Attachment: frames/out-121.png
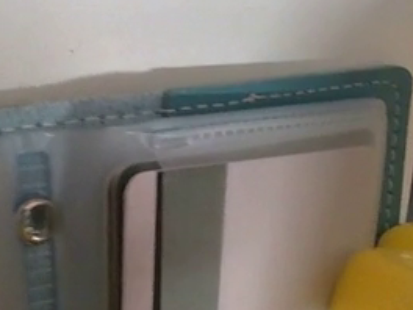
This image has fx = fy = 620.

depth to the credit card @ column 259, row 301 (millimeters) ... 101
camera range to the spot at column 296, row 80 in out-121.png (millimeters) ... 109
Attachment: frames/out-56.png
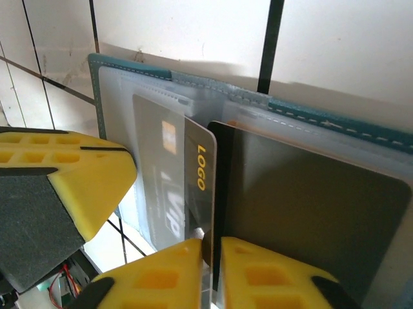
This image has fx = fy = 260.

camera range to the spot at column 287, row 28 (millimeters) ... 65
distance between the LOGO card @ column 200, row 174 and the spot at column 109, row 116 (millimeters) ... 70
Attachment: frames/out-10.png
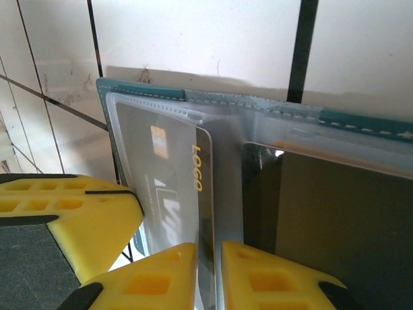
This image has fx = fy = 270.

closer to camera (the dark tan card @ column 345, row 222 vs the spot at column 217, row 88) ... dark tan card @ column 345, row 222
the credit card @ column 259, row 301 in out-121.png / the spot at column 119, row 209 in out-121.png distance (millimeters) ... 35
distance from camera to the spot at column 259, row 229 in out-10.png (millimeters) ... 78
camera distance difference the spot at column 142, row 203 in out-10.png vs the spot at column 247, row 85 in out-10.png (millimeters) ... 53
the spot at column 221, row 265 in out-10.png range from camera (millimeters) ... 89
